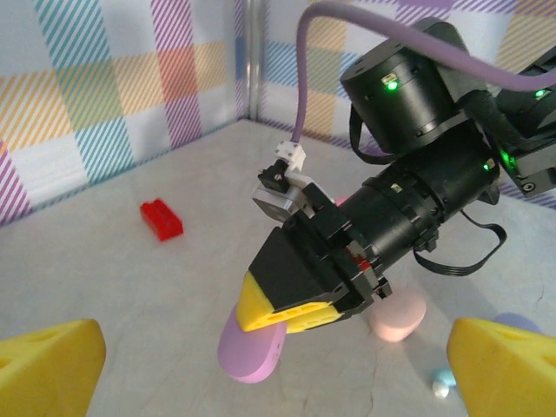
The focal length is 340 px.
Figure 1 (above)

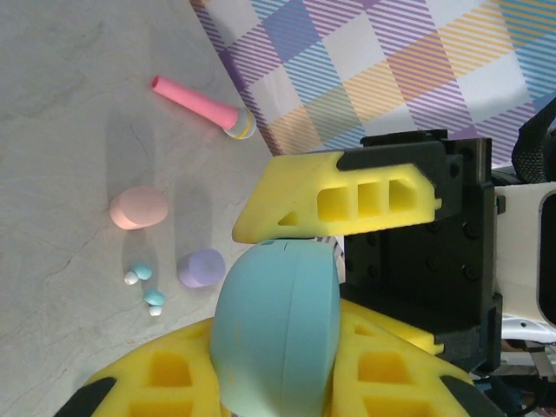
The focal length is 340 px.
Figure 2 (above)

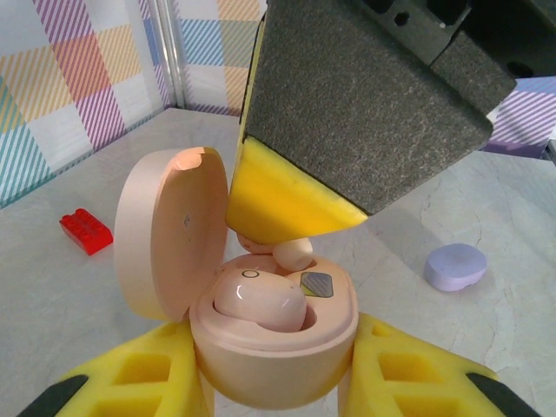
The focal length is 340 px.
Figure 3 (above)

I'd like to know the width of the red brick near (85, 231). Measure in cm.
Approx. 3.4 cm
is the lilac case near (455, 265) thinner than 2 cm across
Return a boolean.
False
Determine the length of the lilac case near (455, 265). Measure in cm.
Approx. 6.1 cm
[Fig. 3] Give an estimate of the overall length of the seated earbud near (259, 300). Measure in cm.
Approx. 2.2 cm
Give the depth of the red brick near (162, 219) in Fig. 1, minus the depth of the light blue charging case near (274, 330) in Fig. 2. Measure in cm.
36.5 cm
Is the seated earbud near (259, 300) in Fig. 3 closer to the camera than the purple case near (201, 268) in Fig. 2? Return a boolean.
True
